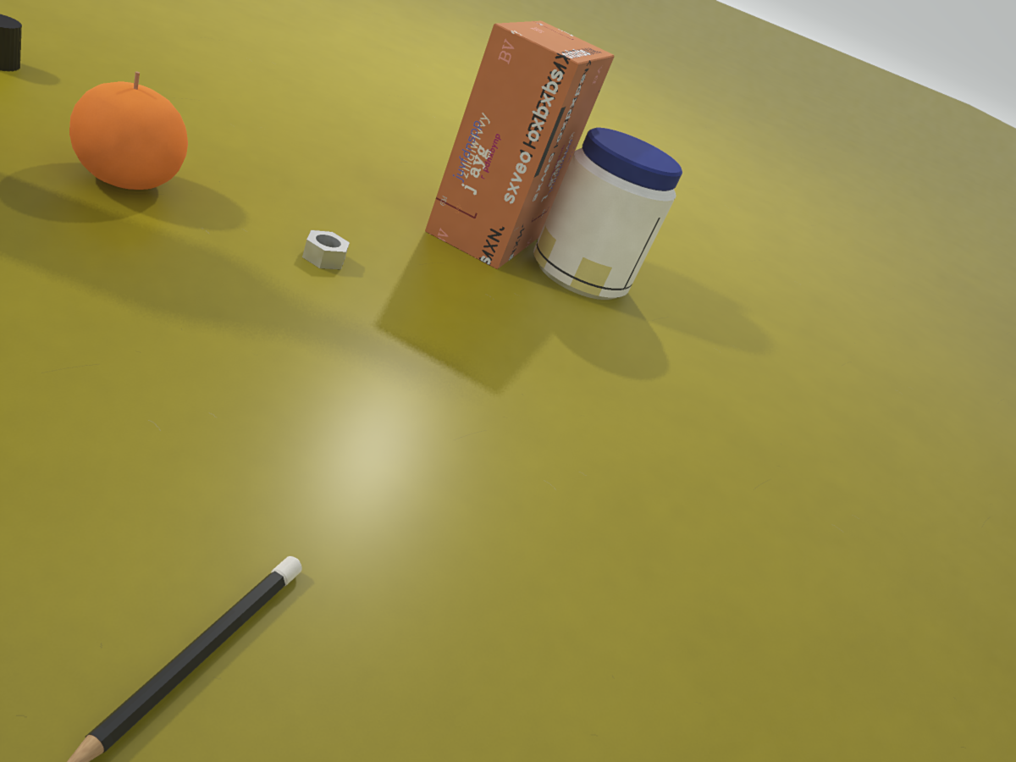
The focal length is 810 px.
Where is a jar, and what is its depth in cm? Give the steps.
Location: (606, 214)
Opposite edges: (567, 289), (641, 140)
Size in pixels = √((641 − 567)² + (289 − 140)²) = 166 px
True size ≈ 12.7 cm
Depth = focal length × true size / size in pixels = 810 × 12.7 / 166 = 62.0 cm
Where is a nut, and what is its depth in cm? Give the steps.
Location: (325, 250)
Opposite edges: (306, 244), (345, 255)
Size in pixels = √((345 − 306)² + (255 − 244)²) = 41 px
True size ≈ 2.6 cm
Depth = focal length × true size / size in pixels = 810 × 2.6 / 41 = 51.4 cm
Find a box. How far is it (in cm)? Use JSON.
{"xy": [516, 139], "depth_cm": 57.2}
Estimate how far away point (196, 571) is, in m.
0.304
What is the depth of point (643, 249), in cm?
62.3
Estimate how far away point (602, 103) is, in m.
1.249
